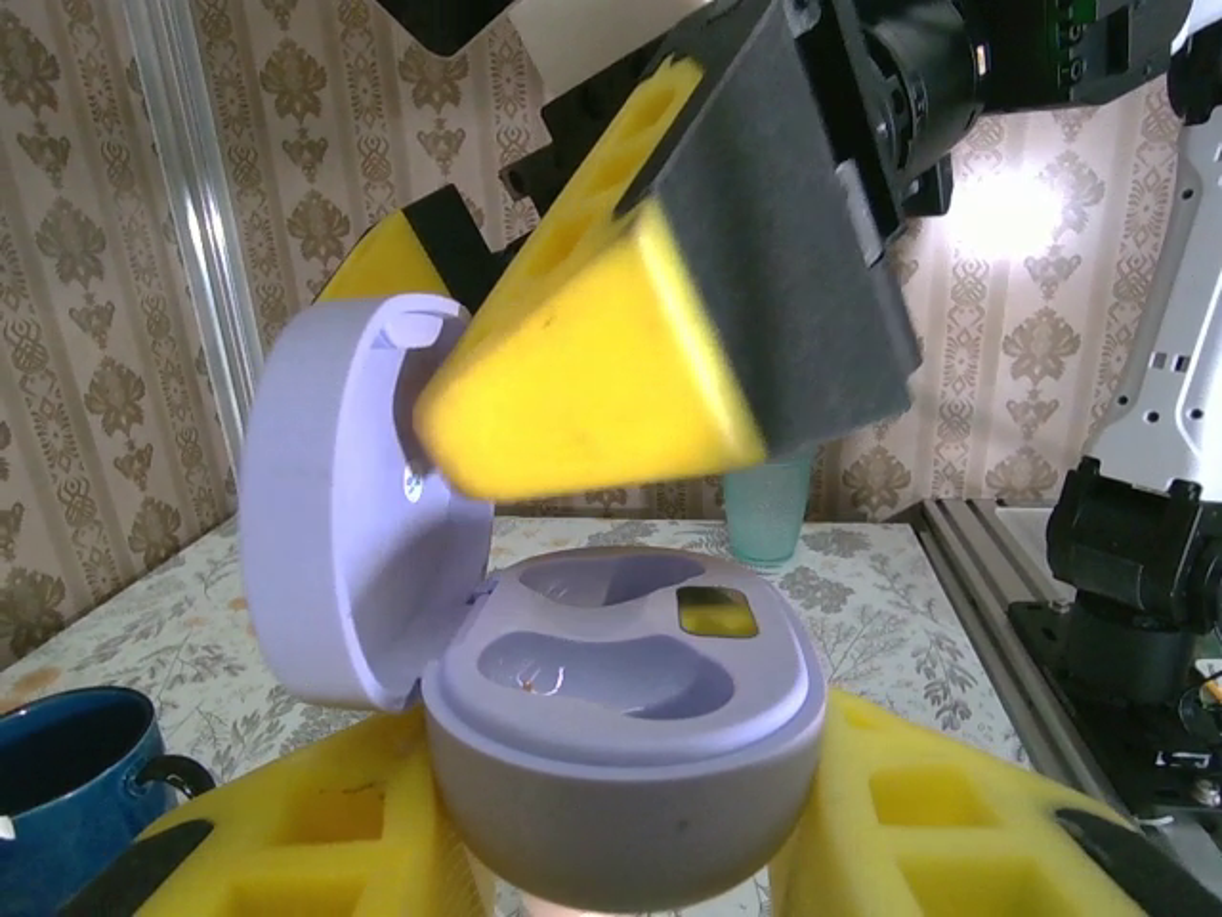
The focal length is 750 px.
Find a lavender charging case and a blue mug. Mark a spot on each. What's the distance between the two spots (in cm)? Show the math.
Lavender charging case: at (621, 797), depth ≈ 5.4 cm
Blue mug: at (58, 841), depth ≈ 31.2 cm
Offset in the image plane ≈ 27.4 cm
Depth offset = 31.2 - 5.4 = 25.8 cm
Total distance = √(offset in the image plane² + depth offset²) = √(27.4² + 25.8²) = 37.6 cm
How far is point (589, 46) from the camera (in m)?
0.151
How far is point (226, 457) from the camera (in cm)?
81.9
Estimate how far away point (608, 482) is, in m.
0.090
